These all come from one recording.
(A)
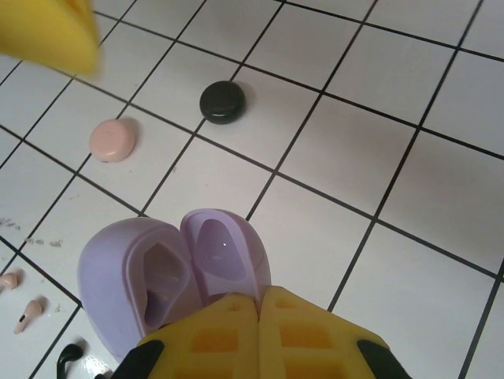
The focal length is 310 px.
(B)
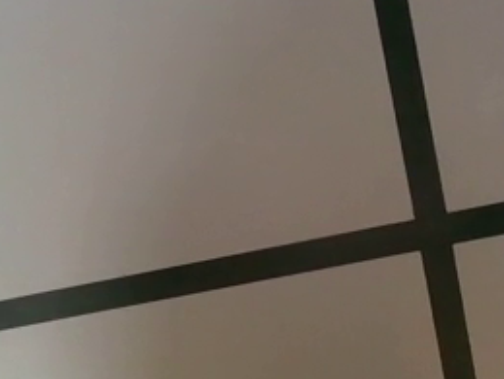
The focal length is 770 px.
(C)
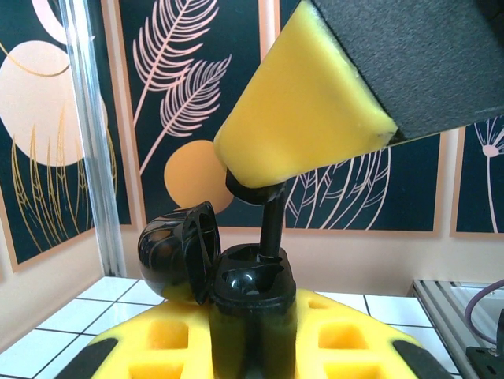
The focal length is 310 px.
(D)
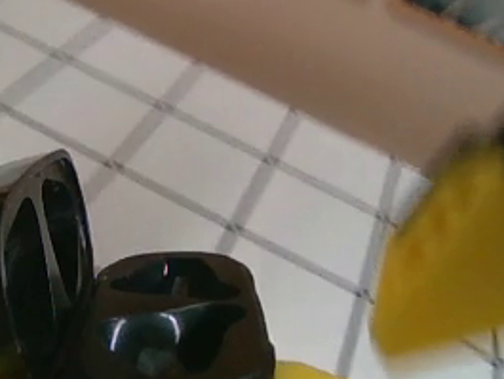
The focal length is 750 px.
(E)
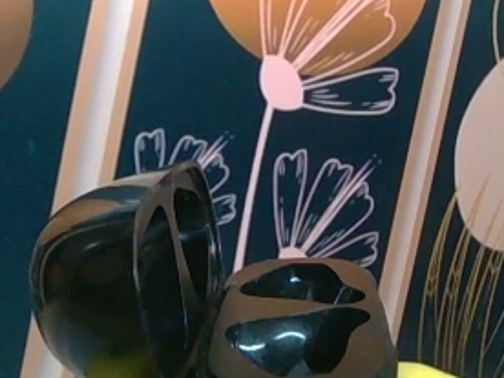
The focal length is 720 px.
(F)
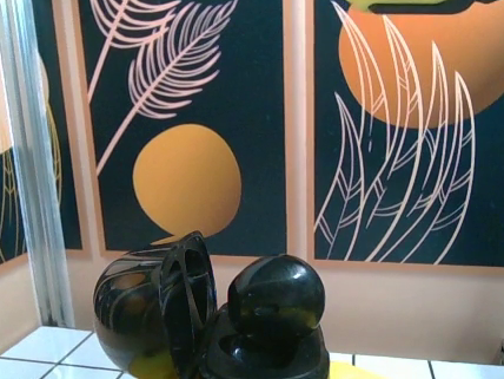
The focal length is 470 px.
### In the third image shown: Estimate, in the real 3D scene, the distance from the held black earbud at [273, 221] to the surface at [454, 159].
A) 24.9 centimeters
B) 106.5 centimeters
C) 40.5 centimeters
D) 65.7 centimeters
D)

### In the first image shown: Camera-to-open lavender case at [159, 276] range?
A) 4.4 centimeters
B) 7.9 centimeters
B)

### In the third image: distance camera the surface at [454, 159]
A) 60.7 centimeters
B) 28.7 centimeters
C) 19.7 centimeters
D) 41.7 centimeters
A)

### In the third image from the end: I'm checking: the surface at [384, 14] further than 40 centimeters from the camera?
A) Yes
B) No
A)

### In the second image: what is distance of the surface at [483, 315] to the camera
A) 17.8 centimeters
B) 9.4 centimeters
B)

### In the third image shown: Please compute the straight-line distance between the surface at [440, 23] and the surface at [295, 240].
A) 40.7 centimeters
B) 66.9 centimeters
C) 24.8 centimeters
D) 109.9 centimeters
B)

